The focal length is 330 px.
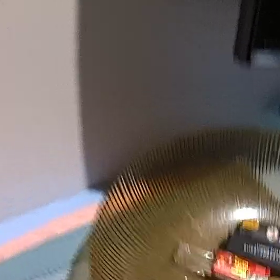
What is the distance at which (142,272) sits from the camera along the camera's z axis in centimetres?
21.4

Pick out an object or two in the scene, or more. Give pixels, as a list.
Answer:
- ribbed amber glass bowl (149, 210)

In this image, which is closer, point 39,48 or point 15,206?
point 39,48

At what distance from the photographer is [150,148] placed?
1.162ft

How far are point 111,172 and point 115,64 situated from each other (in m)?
0.117

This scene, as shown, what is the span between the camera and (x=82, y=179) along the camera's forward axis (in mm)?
332

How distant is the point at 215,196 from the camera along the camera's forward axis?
28.9 cm

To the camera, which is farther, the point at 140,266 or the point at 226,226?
the point at 226,226

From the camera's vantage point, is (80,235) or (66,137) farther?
(66,137)

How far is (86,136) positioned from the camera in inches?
12.31

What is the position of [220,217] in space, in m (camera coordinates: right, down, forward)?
(0.071, 0.069, 0.279)

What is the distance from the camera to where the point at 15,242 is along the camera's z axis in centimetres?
27.6

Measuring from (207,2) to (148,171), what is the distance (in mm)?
177

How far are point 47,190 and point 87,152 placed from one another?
5.5 cm

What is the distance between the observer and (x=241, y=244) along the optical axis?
24.7cm

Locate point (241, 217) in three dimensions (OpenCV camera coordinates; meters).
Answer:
(0.093, 0.070, 0.282)

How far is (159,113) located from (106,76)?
74mm

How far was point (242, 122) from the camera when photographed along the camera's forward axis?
0.400 metres
